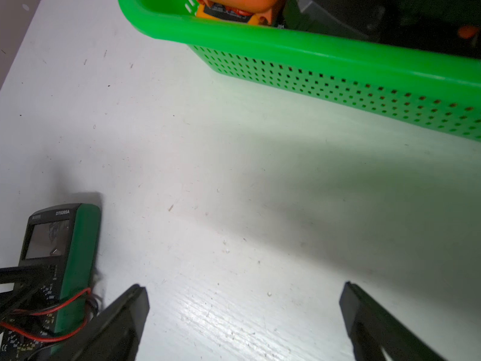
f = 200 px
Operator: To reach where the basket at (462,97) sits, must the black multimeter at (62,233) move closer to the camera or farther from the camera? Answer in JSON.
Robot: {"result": "closer"}
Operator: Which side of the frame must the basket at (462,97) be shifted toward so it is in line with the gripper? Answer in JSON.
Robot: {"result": "left"}
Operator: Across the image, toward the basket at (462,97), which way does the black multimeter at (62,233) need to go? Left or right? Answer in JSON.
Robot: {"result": "right"}
